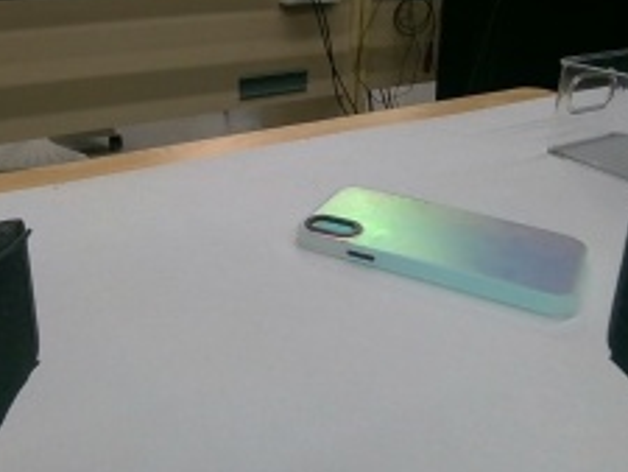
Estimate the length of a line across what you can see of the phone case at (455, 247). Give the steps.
Actual size ~ 14.1 cm
Endpoints: (318, 210), (579, 281)
Size in the image = sqrt((579 - 318)**2 + (281 - 210)**2) = 270 px
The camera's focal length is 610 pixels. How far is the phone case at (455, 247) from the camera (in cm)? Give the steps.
Distance from the camera = focal length * actual size / size in the image = 610 * 14.1 / 270 = 31.9 cm
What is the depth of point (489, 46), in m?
1.570
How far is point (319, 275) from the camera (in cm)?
31.3
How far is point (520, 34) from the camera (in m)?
1.496
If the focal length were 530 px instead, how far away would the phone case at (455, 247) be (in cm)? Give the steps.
Distance from the camera = focal length * actual size / size in the image = 530 * 14.1 / 270 = 27.7 cm
